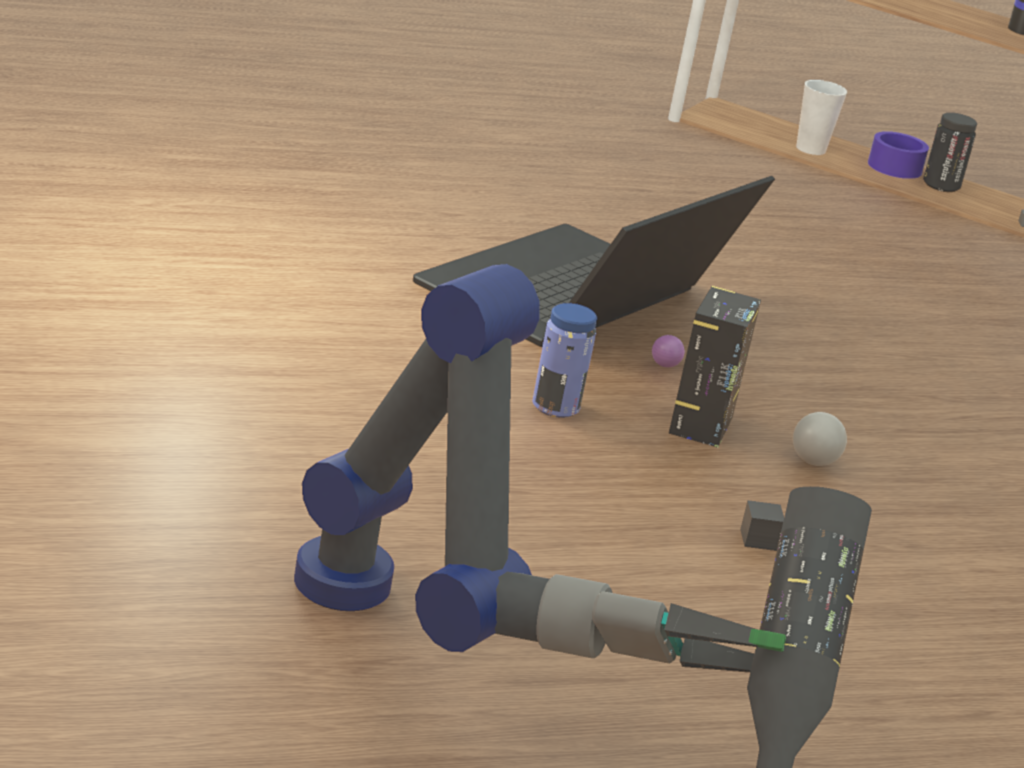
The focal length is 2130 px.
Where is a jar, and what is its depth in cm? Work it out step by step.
Pixel: (565, 360)
Edges: (553, 416), (576, 304)
Size in the image = sqrt((576 - 553)^2 + (416 - 304)^2) = 114 px
Actual size: about 14.3 cm
Depth = focal length * actual size / size in the image = 2130 * 14.3 / 114 = 267.2 cm
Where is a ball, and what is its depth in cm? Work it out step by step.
Pixel: (819, 439)
Edges: (793, 439), (846, 439)
Size in the image = 846 - 793 = 53 px
Actual size: about 6.5 cm
Depth = focal length * actual size / size in the image = 2130 * 6.5 / 53 = 261.2 cm
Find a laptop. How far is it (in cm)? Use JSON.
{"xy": [626, 267], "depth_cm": 278.9}
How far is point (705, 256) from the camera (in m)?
3.00
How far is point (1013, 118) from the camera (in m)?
4.06
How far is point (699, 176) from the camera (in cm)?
349.4
